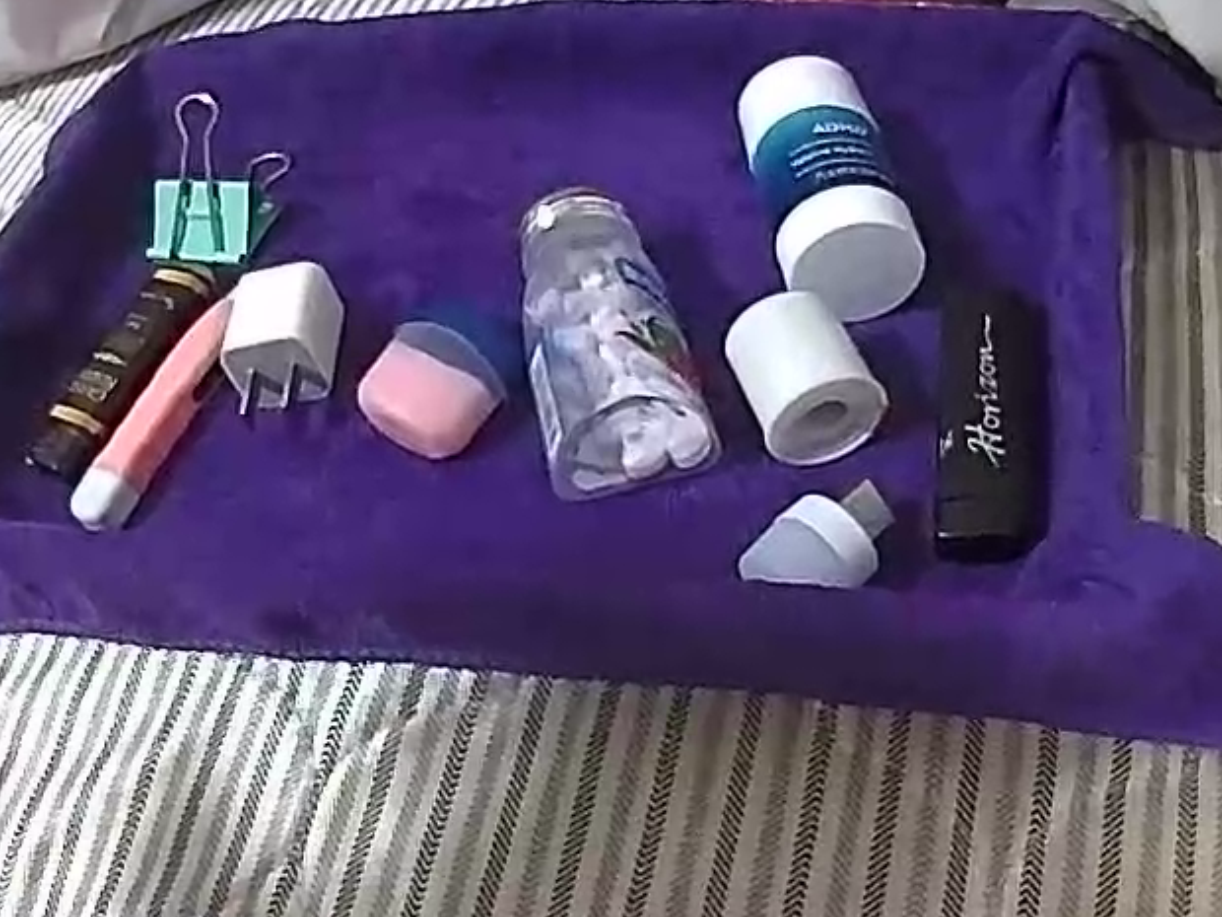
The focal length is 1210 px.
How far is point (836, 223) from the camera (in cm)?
28.3
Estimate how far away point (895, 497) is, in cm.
28.2
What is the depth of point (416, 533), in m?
0.288
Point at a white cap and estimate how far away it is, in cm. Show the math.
Pixel: (842, 245)
Edges: (788, 285), (913, 223)
Apparent size = √((913 − 788)² + (285 − 223)²) = 140 px
Actual size ≈ 3.5 cm
Distance from the camera = focal length × actual size ÷ apparent size = 1210 × 3.5 ÷ 140 = 30.2 cm
